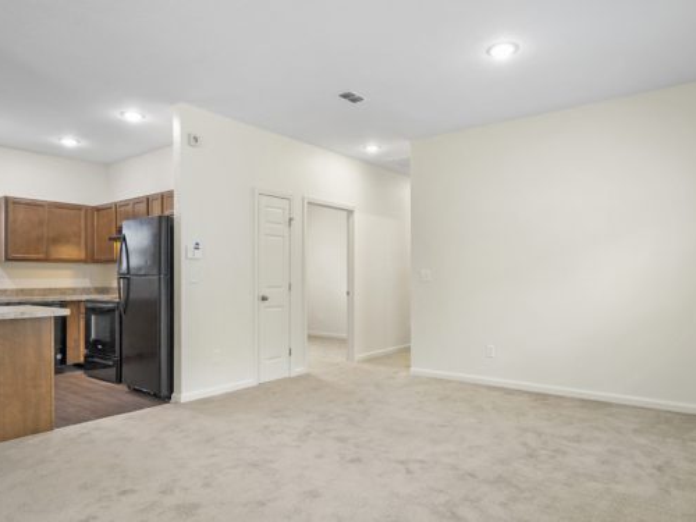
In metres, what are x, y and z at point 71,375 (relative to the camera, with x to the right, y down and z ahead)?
(-3.17, 1.31, 5.50)

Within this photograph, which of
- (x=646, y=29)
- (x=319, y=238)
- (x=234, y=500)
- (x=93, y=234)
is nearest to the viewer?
(x=234, y=500)

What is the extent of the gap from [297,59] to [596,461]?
3.29 meters

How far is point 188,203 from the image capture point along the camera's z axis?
14.2 feet

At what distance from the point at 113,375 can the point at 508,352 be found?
4043 millimetres

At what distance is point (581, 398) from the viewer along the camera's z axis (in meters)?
4.26

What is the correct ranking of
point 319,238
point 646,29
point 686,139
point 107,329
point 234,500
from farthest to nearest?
point 319,238 → point 107,329 → point 686,139 → point 646,29 → point 234,500

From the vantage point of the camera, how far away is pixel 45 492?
8.10ft

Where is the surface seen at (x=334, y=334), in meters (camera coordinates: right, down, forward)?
(-0.24, 1.34, 8.70)

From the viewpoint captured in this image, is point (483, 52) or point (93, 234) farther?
point (93, 234)

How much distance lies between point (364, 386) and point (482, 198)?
227 cm

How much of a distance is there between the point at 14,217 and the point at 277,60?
13.8ft

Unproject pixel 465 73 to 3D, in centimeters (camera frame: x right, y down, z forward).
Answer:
(91, -145, 367)

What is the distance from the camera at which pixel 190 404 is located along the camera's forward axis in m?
4.14

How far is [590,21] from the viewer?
2923 mm

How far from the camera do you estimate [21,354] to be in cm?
333

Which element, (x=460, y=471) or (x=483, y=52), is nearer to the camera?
(x=460, y=471)

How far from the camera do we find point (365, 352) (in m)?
6.26

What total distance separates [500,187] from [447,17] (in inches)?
88.9

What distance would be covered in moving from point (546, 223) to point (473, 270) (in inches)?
33.8

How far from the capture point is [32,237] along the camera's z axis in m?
5.89

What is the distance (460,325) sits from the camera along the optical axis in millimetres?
5048

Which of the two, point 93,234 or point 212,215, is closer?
point 212,215
